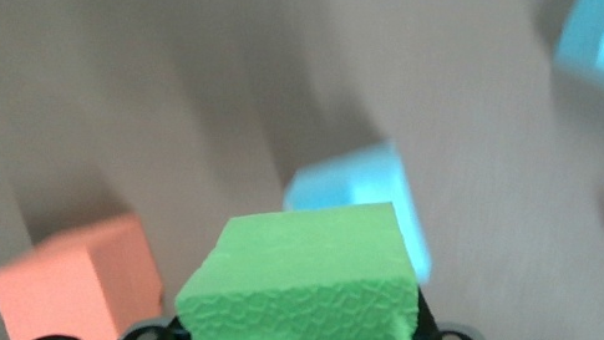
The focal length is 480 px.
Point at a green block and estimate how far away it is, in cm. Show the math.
Location: (297, 310)
Endpoints: (178, 313), (416, 313)
Size in pixels = 416 - 178 = 238 px
Actual size ≈ 5.5 cm
Distance = focal length × actual size / size in pixels = 480 × 5.5 / 238 = 11.1 cm
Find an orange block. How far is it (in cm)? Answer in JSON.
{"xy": [86, 284], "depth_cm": 24.3}
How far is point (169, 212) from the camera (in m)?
0.300
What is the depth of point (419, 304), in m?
0.135
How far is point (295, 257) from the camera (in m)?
0.127
